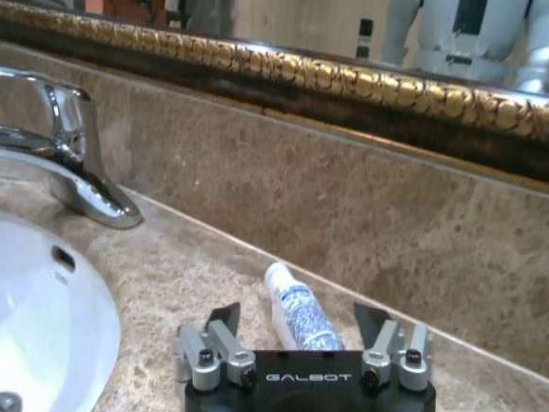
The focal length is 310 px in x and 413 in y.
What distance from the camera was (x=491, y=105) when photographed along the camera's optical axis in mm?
247

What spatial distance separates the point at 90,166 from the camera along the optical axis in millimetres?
380

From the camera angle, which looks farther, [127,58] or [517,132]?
[127,58]

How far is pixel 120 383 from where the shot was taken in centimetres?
21.2

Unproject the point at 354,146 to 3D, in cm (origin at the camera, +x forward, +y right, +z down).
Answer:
(31.4, 8.1, -4.6)

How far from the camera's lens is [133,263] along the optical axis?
0.329 meters

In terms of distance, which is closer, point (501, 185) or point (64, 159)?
point (501, 185)

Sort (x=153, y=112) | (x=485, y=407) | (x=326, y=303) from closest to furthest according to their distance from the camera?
(x=485, y=407) → (x=326, y=303) → (x=153, y=112)

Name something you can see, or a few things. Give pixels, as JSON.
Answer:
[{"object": "sink", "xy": [43, 314]}]

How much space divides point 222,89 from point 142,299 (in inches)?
7.79

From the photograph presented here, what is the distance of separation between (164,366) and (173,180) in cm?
23.3

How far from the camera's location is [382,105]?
287 millimetres

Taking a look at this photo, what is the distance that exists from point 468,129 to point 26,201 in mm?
516

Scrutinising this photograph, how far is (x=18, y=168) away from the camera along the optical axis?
47.8 centimetres

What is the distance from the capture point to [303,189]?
345 millimetres

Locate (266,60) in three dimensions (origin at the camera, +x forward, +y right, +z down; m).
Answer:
(0.324, -0.008, -0.113)

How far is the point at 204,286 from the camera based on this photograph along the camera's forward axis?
0.311 m

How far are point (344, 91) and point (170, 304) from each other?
22.2 centimetres
